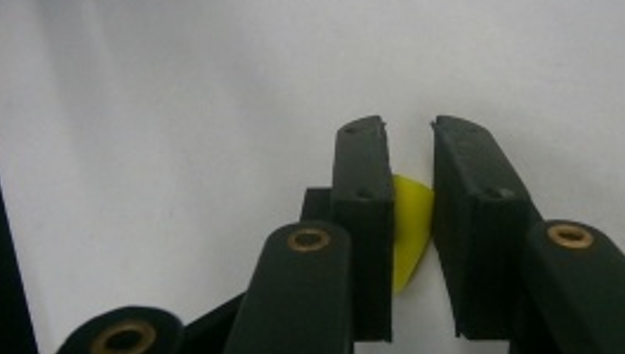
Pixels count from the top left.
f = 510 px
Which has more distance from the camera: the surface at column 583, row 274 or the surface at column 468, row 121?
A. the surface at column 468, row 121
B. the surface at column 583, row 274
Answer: A.
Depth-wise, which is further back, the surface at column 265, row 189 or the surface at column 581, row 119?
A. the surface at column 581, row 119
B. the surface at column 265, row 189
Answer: B.
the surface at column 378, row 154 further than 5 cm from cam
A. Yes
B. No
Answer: A.
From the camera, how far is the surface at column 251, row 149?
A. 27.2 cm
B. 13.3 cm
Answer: B.
